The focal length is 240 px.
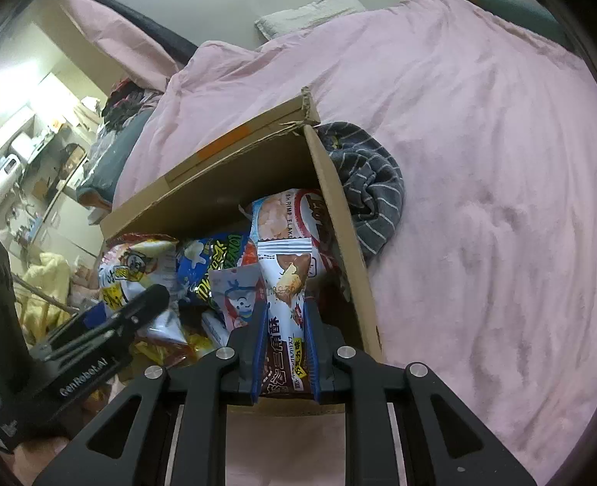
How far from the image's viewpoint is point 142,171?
46.4 cm

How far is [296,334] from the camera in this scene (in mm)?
104

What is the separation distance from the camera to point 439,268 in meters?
0.20

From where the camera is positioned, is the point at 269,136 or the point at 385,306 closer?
the point at 269,136

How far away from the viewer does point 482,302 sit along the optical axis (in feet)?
0.53

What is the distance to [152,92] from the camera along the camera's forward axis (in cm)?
67.3

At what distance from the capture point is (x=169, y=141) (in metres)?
0.53

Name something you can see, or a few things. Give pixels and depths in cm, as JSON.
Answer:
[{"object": "grey striped cloth", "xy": [368, 187], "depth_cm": 22.9}]

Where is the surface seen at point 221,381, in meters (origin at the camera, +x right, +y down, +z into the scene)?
(-0.025, 0.045, 0.065)

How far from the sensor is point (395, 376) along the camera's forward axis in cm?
6.8

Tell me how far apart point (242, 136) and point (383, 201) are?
22.8 centimetres

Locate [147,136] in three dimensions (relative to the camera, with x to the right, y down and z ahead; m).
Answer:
(-0.406, -0.295, 0.505)

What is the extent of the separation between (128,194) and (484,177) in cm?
64.3

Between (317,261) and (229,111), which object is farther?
(229,111)

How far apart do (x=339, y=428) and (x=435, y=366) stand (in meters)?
0.10

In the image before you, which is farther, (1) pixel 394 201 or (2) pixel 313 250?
(1) pixel 394 201

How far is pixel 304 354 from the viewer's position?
0.328 feet

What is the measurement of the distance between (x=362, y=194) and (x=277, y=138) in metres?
0.11
